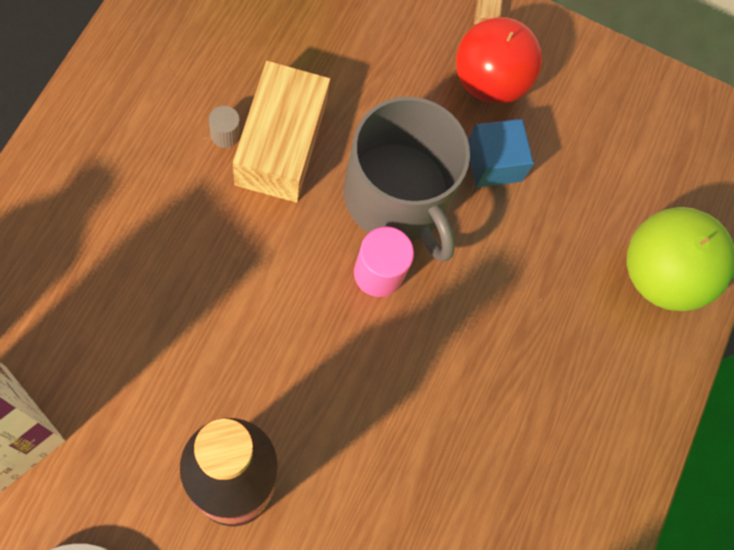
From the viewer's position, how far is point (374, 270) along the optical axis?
0.719 metres

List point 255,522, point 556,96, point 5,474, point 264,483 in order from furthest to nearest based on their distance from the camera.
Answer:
point 556,96 > point 255,522 > point 5,474 > point 264,483

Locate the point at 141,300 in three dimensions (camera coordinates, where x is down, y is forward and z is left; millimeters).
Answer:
(20, 750, 179)

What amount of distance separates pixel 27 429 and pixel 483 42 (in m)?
0.463

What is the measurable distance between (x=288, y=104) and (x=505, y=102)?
187mm

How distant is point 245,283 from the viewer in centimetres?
76.3

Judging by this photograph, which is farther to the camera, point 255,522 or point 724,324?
point 724,324

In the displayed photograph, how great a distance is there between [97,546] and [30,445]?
8.7cm

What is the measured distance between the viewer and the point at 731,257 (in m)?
0.741

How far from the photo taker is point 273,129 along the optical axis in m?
0.756

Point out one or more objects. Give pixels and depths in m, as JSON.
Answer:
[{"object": "cylinder", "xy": [383, 261], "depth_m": 0.722}, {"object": "bottle", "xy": [229, 471], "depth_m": 0.493}]

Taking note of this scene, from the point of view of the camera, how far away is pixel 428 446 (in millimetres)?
740

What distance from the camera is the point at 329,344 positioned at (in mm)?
756

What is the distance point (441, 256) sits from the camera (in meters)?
0.739

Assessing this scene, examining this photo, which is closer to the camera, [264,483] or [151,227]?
[264,483]

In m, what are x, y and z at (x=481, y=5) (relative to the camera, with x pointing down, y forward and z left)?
(-0.242, 0.849, -0.102)

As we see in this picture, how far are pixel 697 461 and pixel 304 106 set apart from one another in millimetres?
882

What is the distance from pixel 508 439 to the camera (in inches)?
29.47
